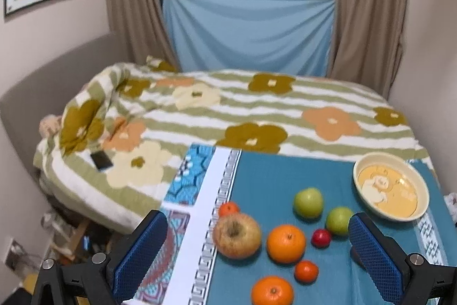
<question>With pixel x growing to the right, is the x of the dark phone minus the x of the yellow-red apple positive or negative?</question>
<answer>negative</answer>
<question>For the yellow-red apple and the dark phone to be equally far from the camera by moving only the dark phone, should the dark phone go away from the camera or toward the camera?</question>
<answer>toward the camera</answer>
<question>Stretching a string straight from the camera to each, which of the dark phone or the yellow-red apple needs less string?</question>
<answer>the yellow-red apple</answer>
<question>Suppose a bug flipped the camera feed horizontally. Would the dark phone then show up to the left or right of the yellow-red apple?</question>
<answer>right</answer>
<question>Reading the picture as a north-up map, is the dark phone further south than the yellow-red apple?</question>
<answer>no</answer>
